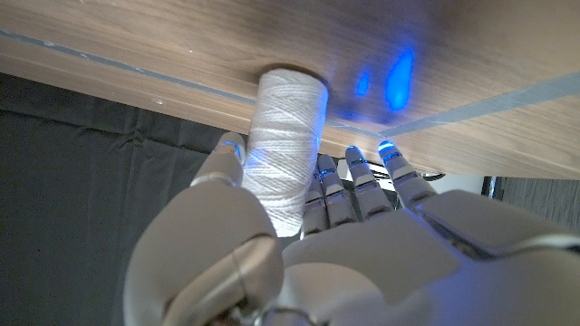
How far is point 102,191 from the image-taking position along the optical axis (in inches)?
21.17

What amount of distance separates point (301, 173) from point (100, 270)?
738 mm

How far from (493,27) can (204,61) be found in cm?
15.7

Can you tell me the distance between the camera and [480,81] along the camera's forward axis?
0.098 m

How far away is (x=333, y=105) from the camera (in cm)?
17.3

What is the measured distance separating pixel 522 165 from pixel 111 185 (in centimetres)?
79.5

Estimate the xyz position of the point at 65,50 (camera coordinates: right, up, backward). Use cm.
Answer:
(-21.3, 10.7, -19.1)

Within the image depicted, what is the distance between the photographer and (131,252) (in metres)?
0.565

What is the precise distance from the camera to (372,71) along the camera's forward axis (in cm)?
11.1

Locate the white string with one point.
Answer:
(283,148)

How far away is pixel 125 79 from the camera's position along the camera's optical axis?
24.0 cm

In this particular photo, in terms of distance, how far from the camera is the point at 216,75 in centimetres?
16.9

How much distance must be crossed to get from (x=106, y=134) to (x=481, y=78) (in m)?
0.708

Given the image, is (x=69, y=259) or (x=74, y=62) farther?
(x=69, y=259)

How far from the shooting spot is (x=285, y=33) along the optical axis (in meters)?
0.098

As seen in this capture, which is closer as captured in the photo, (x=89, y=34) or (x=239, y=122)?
(x=89, y=34)

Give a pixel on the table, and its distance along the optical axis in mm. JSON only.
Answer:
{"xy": [181, 41], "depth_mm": 127}

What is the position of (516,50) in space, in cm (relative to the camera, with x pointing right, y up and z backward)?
(8.6, 4.3, -7.7)

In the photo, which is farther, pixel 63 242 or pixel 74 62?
pixel 63 242
